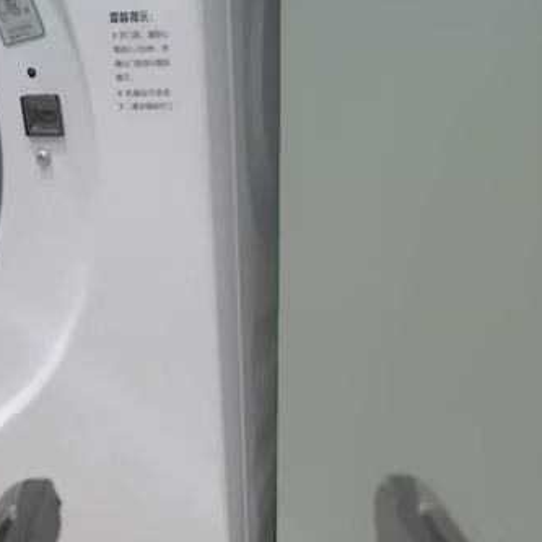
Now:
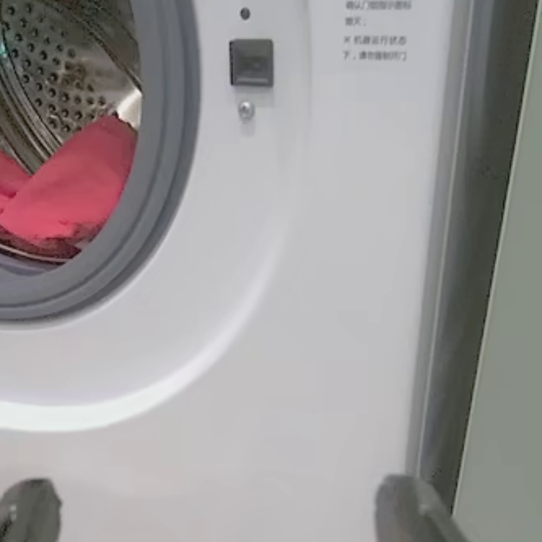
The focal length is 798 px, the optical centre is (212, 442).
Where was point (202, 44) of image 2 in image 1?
out of view
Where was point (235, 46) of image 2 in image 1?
[26, 101]
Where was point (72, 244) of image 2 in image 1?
out of view
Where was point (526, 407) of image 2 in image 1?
[321, 407]
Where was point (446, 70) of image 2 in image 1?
[208, 117]
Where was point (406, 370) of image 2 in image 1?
[213, 382]
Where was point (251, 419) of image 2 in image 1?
[82, 440]
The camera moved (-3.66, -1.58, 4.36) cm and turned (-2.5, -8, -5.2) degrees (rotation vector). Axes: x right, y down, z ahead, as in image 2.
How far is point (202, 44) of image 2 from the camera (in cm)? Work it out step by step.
In image 1: out of view, so can't triangulate
Depth ≈ 42.5 cm
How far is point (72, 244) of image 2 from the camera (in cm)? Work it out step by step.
In image 1: out of view, so can't triangulate
Depth ≈ 61.5 cm
